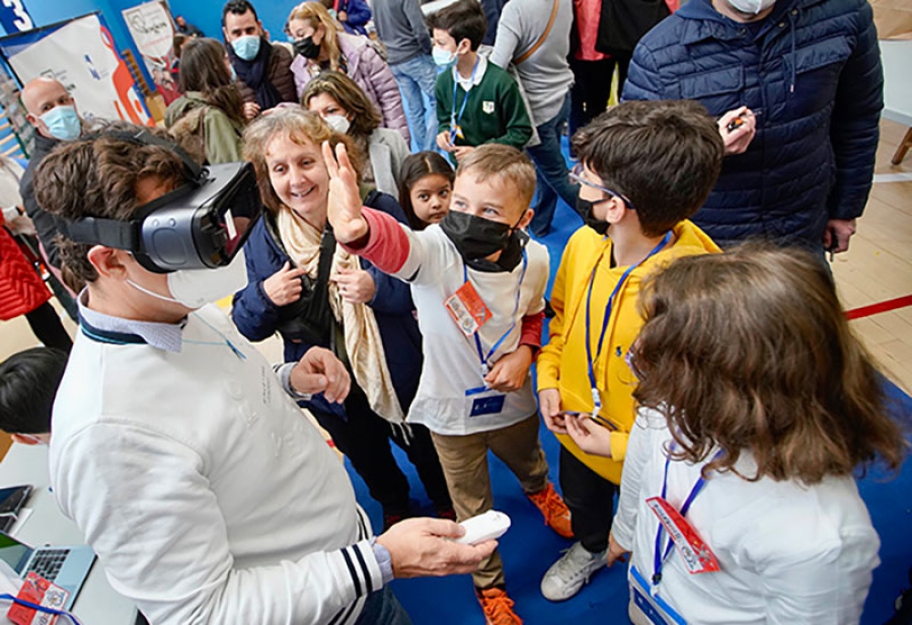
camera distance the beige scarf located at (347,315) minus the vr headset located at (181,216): 78 centimeters
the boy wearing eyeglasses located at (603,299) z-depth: 138 centimeters
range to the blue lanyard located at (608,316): 136 centimeters
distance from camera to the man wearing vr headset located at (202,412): 99 centimeters
